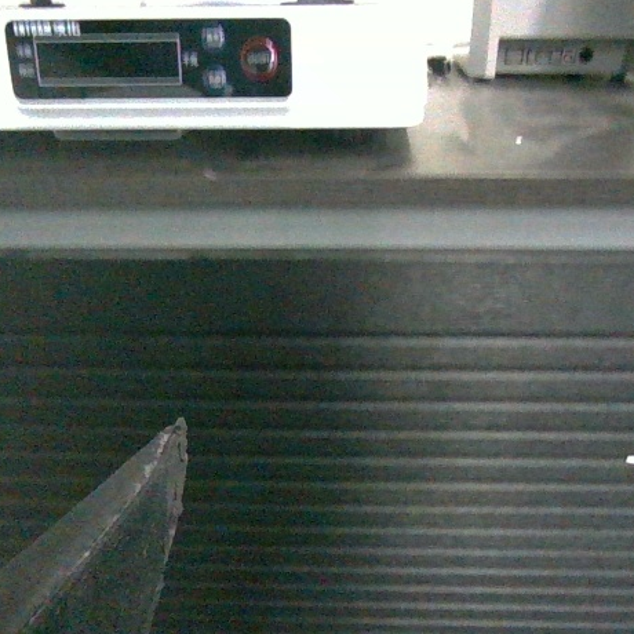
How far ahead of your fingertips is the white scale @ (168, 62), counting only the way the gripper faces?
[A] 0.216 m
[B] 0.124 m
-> [A] 0.216 m
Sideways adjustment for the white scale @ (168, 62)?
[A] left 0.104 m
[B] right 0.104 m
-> [A] left 0.104 m
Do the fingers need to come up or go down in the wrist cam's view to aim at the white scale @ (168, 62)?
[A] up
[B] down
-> [A] up
